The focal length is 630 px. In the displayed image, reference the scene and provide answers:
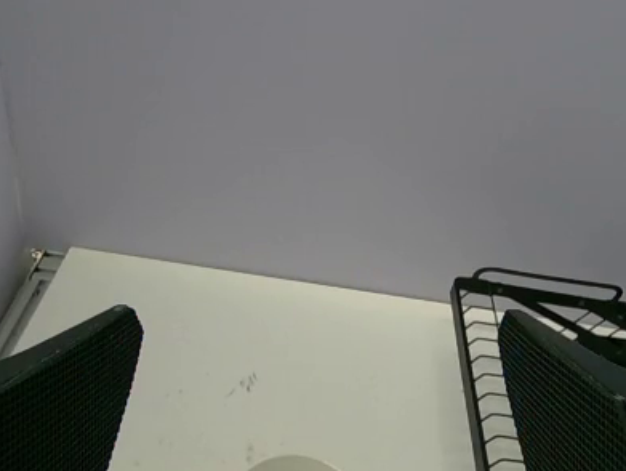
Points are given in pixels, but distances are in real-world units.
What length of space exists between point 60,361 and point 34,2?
611 millimetres

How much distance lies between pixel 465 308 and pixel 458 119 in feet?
0.754

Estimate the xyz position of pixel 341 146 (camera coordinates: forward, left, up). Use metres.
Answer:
(0.696, -0.033, 0.098)

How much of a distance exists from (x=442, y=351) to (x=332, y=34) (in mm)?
393

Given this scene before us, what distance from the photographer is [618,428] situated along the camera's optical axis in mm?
82

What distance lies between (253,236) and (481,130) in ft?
0.978

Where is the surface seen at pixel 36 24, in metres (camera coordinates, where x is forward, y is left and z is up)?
(0.634, 0.274, 0.209)

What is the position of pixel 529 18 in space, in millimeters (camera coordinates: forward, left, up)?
(598, -209, 210)

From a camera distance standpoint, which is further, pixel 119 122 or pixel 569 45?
pixel 119 122

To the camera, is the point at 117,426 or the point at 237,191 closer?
the point at 117,426

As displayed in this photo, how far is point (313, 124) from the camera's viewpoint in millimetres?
682

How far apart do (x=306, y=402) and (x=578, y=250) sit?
38.6cm

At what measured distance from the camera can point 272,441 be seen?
0.626 metres

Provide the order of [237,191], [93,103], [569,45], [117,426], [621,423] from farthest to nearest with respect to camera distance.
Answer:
[237,191] > [93,103] > [569,45] > [117,426] > [621,423]

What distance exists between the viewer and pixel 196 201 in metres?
0.751

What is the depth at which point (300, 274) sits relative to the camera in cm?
81.2

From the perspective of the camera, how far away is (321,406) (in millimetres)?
668

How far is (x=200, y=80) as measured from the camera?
660 millimetres

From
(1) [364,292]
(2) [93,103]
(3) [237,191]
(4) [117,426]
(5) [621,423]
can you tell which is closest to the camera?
(5) [621,423]

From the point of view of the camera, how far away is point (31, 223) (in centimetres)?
78.4

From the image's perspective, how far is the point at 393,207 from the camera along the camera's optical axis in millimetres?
741

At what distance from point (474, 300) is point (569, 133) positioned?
0.219 meters

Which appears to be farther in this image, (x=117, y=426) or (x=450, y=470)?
(x=450, y=470)
